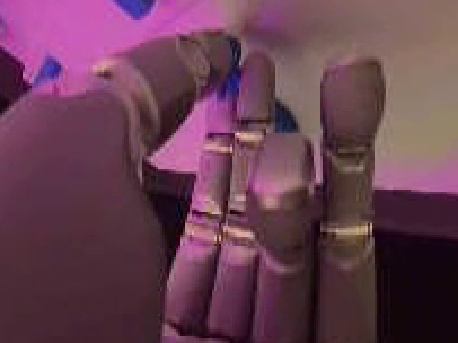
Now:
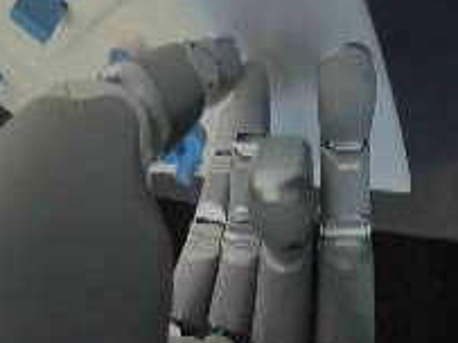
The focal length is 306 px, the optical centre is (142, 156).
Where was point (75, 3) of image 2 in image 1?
out of view
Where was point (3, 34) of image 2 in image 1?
[73, 18]
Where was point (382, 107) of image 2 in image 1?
out of view
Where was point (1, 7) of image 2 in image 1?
out of view
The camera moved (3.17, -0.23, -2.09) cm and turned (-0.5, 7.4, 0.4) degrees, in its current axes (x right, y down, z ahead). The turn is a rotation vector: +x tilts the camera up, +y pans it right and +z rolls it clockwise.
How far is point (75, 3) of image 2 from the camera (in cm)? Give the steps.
Match in image 1: out of view, so can't triangulate
Depth ≈ 13.5 cm
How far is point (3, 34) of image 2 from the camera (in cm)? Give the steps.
Match in image 1: (73, 18)
Lens distortion: too large to triangulate
Depth ≈ 21.1 cm
